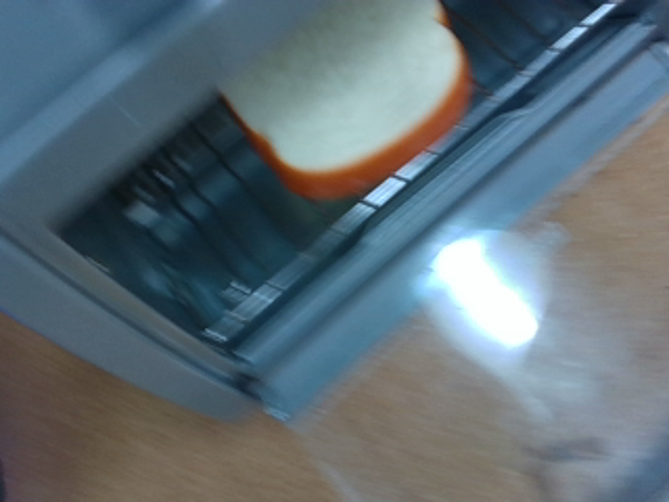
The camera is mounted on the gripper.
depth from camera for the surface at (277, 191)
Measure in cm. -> 35.4 cm, roughly.
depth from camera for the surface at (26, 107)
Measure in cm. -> 17.6 cm, roughly.
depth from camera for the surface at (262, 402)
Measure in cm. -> 31.8 cm, roughly.
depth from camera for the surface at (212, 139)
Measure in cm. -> 35.3 cm, roughly.
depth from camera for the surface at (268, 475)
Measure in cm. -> 37.4 cm, roughly.
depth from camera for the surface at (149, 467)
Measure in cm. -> 39.1 cm, roughly.
